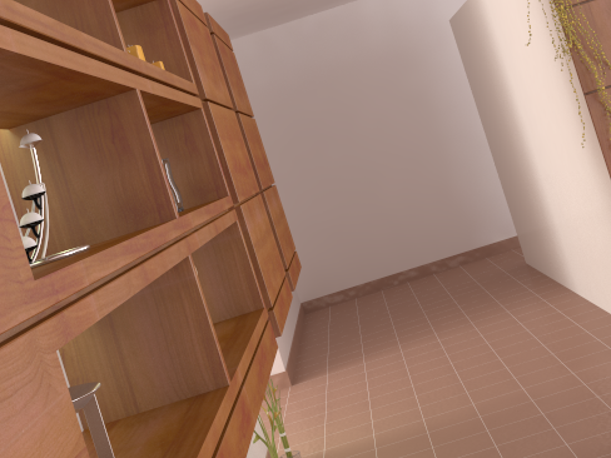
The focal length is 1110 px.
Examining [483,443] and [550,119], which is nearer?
[483,443]

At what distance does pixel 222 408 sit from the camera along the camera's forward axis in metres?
2.02

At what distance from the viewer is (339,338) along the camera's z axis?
803cm

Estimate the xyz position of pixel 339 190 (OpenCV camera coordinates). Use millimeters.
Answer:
(304, -339, 9794)

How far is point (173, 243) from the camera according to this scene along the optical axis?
6.97 feet

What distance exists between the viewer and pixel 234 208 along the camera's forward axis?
3.46 meters

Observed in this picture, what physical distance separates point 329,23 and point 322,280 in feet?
7.47

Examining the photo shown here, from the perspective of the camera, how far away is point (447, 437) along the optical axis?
4.77 meters

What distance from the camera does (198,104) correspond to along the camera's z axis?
3.14 m

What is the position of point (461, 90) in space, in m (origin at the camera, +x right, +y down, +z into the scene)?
(1.37, -1.22, 9.70)

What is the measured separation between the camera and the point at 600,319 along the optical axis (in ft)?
19.8

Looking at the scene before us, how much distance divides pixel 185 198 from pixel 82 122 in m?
1.07

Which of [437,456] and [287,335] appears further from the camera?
[287,335]

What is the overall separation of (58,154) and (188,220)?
30 cm

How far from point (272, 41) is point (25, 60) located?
8.42 m

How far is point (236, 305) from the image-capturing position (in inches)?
128

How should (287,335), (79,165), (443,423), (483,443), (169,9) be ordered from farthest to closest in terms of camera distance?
(287,335), (443,423), (483,443), (169,9), (79,165)

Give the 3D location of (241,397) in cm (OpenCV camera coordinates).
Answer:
(-13, 34, 228)

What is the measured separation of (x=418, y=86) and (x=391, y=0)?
0.80 meters

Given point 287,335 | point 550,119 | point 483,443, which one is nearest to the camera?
point 483,443

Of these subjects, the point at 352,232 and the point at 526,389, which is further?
the point at 352,232

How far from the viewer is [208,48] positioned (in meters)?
4.04

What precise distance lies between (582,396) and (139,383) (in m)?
2.97
